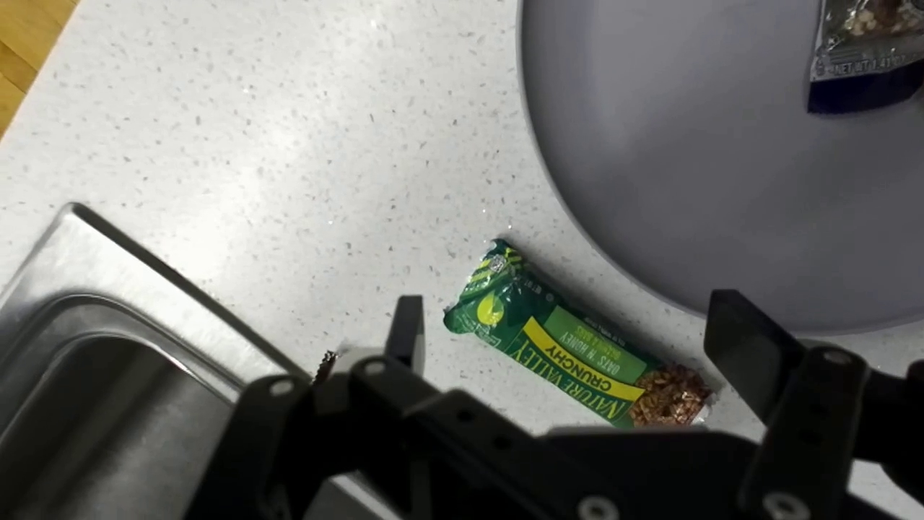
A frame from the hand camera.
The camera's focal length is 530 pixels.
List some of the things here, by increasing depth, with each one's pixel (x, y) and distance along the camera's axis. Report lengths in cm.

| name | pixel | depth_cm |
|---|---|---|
| blue snack bar package | [868, 54] | 21.0 |
| gray plate | [681, 137] | 23.8 |
| green granola bar | [504, 302] | 24.5 |
| stainless steel sink | [120, 380] | 42.0 |

